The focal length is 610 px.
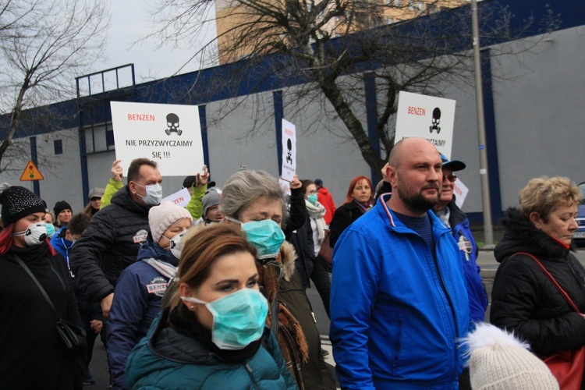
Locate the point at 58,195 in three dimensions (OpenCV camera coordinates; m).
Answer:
(-11.66, 0.02, 30.14)

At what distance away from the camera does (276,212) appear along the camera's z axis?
123 inches

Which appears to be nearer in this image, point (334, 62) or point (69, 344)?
point (69, 344)

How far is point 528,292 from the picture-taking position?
3.21 meters

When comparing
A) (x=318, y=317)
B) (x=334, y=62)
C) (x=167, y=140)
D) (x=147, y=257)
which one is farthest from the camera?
(x=334, y=62)

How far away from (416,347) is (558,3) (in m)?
16.5

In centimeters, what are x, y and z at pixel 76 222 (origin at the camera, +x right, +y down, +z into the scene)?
(-227, 29, 636)

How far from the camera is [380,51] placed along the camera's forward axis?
15562mm

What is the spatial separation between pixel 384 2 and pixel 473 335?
1438 cm

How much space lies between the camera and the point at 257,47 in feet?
52.1

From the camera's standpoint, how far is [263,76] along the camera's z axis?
1700cm

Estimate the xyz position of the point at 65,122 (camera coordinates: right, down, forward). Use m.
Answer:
(-10.89, -3.49, 29.03)

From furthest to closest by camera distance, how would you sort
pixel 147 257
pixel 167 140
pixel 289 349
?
pixel 167 140
pixel 147 257
pixel 289 349

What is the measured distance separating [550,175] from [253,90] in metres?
8.49

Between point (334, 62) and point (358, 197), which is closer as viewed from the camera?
point (358, 197)

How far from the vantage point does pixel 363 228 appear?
2.81m

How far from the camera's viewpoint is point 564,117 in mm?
16578

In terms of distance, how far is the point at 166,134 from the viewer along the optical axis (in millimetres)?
6250

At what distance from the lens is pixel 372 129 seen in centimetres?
2033

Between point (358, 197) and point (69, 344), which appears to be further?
point (358, 197)

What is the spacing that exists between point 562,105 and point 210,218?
47.6 feet

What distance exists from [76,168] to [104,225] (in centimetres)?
2646

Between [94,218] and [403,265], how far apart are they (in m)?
2.70
